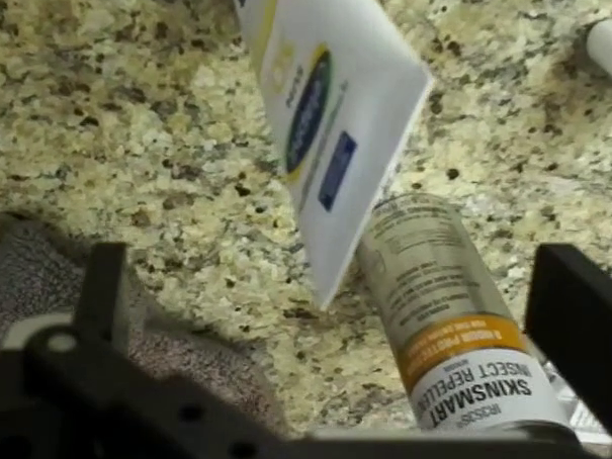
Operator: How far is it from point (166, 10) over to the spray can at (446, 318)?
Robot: 164 mm
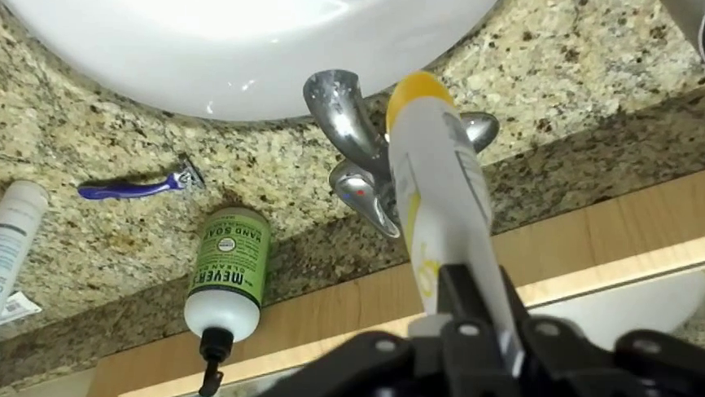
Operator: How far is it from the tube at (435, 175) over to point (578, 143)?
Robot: 352 mm
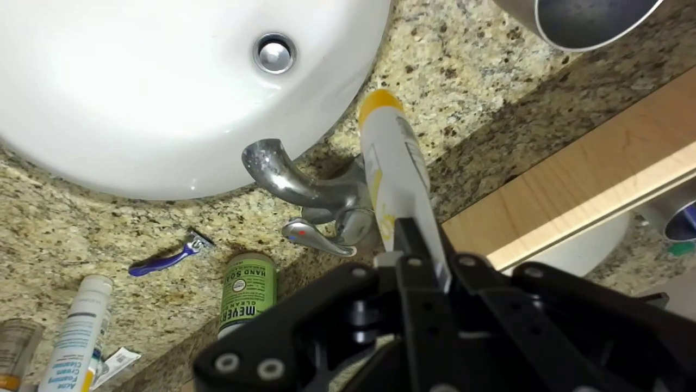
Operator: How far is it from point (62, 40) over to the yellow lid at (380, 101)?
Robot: 297 mm
